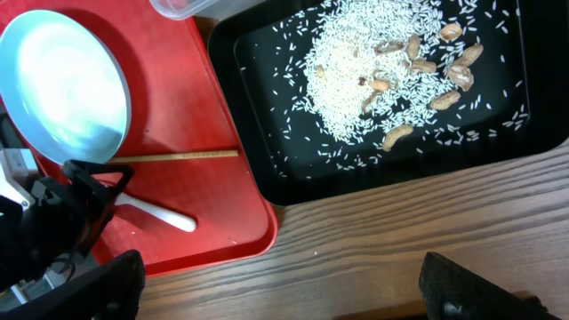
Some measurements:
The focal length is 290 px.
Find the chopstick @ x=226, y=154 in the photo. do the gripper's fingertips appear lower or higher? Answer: Lower
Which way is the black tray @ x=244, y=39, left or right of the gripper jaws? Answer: Left
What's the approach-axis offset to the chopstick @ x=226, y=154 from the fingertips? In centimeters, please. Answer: 23.6 cm
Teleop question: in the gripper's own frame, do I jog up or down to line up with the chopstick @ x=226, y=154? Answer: Down
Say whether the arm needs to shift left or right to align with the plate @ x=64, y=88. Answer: Left
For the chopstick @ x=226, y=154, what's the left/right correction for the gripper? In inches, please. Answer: 2.6 in to the left
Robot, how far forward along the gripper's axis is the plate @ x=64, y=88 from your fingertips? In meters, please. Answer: 0.286 m
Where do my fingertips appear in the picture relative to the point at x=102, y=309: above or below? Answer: Above
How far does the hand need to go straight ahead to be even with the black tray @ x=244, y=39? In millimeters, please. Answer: 243 mm
